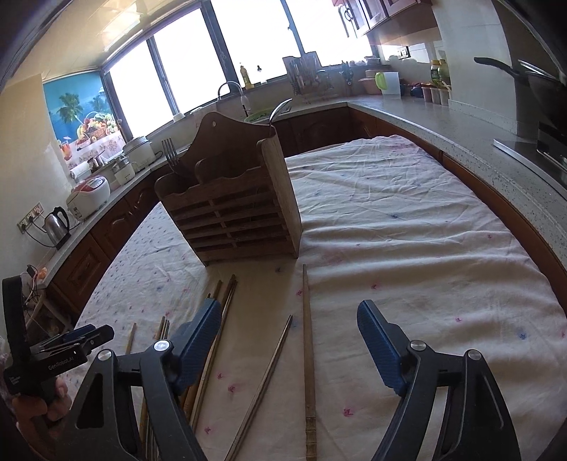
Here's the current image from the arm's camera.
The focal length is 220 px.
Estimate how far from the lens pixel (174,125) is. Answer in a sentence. Pixel (174,125) sits 161.1 cm from the camera.
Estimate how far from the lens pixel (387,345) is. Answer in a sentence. Pixel (387,345) sits 7.5 cm from the camera.
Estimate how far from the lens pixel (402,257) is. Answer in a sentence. Pixel (402,257) sits 20.9 cm from the camera.
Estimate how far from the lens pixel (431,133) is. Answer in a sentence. Pixel (431,133) sits 34.2 cm from the camera.
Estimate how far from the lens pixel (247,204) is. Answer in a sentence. Pixel (247,204) sits 21.9 cm from the camera.
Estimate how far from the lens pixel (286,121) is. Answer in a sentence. Pixel (286,121) sits 113.5 cm from the camera.
